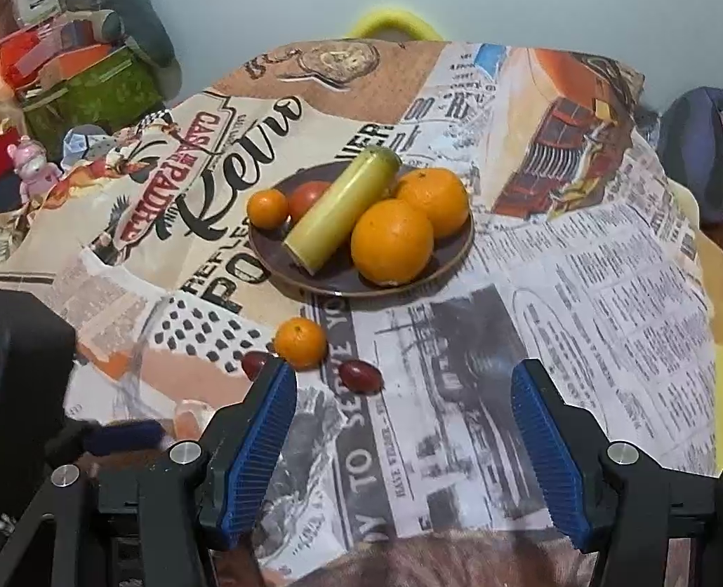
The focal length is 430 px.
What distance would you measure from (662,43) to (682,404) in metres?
1.383

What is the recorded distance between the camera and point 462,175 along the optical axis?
0.420m

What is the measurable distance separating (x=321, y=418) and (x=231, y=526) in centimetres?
20.0

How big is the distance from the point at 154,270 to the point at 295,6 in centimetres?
127.3

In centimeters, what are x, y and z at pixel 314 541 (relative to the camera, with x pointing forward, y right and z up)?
(20.8, -2.8, -13.5)

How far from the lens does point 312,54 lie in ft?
2.051

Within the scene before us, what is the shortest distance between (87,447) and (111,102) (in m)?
1.572

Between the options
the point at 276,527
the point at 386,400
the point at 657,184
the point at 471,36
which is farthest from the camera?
the point at 471,36

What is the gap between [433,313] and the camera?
12.23 inches

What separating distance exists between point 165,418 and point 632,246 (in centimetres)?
38.9

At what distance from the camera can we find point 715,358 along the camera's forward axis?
9.48 inches

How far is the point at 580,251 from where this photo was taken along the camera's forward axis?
0.326m

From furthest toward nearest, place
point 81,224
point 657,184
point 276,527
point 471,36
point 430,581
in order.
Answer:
1. point 471,36
2. point 81,224
3. point 657,184
4. point 276,527
5. point 430,581

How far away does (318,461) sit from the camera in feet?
0.800

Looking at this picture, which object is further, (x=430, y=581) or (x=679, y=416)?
(x=679, y=416)

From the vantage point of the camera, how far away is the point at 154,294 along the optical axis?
1.188 ft

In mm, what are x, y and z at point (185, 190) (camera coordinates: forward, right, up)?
(442, -195, 110)

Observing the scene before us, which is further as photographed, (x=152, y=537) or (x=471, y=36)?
(x=471, y=36)

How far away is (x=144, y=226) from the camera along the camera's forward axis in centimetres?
43.9

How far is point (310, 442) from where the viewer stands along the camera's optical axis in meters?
0.251

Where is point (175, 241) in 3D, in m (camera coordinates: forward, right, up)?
(0.406, -0.188, 0.049)

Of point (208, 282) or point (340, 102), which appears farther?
point (340, 102)

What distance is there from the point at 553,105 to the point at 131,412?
544 mm
